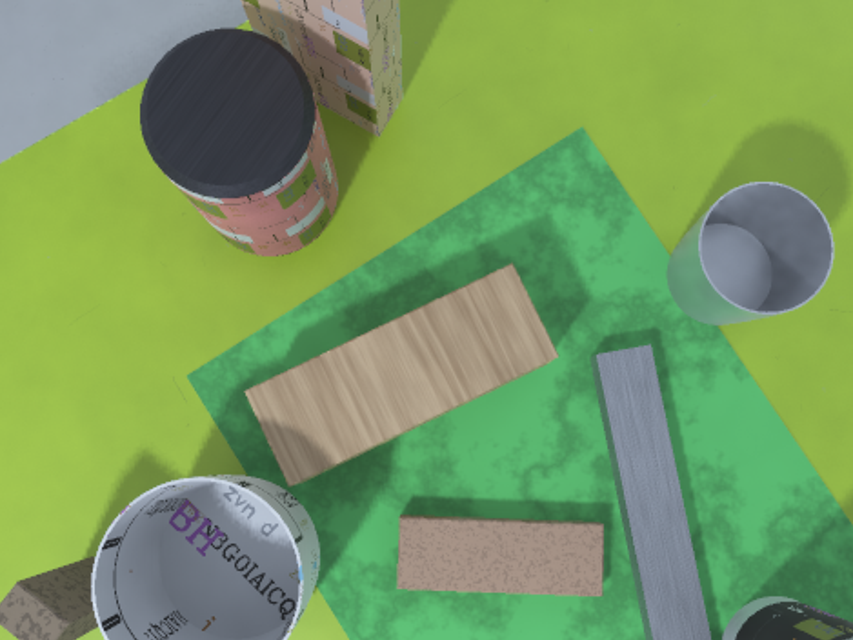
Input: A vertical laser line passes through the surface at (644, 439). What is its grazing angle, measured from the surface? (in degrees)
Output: 90
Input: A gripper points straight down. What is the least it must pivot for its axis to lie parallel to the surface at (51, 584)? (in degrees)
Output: 0
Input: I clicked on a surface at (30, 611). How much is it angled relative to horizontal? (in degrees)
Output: 0
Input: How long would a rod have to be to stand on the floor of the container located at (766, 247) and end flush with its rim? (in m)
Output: 0.054
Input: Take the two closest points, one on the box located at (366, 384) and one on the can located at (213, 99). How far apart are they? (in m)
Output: 0.064
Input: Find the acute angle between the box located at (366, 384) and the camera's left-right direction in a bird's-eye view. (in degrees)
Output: 26
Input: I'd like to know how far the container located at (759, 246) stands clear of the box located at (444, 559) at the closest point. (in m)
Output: 0.120
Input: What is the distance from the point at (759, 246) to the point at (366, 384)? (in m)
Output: 0.227
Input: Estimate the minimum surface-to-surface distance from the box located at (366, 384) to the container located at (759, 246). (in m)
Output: 0.076
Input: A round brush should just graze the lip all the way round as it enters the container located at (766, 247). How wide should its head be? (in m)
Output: 0.062
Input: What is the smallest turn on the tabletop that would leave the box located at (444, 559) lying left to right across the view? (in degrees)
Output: 2
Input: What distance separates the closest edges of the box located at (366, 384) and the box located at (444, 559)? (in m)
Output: 0.038
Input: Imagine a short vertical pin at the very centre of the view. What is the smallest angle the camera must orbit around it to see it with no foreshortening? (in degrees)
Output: 81
